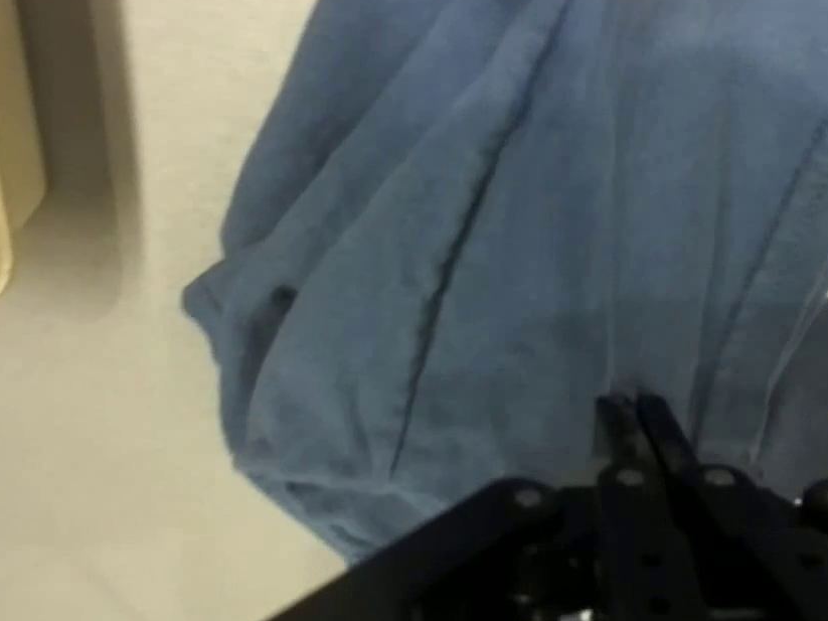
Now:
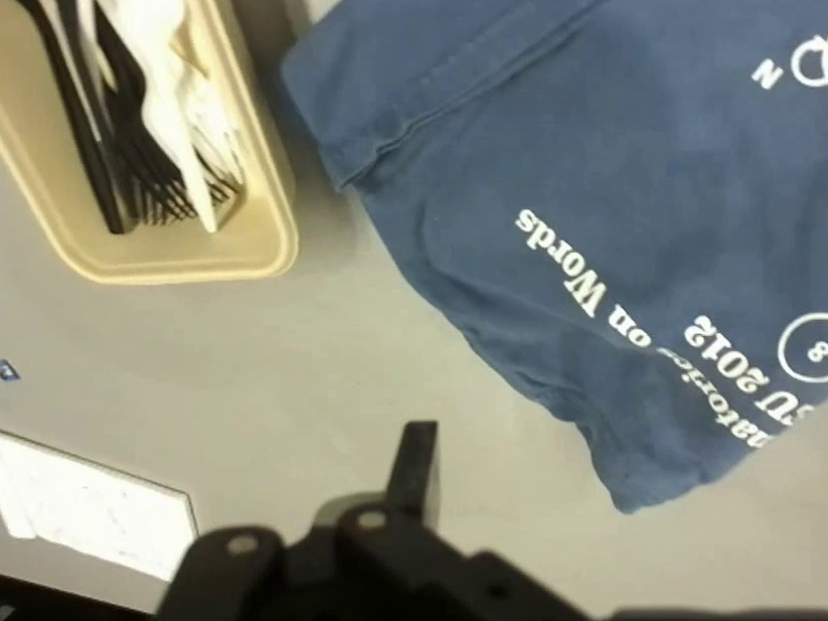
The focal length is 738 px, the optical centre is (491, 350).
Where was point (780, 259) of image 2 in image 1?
hidden
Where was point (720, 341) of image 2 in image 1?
hidden
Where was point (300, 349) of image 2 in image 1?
[4, 414]
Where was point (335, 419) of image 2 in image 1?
[34, 517]
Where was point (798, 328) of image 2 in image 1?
hidden
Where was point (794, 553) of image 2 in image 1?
out of view
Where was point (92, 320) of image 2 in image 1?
out of view
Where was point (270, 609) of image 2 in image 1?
on the gripper
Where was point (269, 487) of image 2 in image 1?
out of view
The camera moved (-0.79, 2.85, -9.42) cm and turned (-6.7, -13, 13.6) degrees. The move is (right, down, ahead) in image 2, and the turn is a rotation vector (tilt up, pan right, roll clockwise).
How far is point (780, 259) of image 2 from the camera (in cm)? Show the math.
In image 1: hidden, so can't triangulate
Depth ≈ 26.6 cm
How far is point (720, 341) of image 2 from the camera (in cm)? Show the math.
In image 1: hidden, so can't triangulate
Depth ≈ 28.5 cm
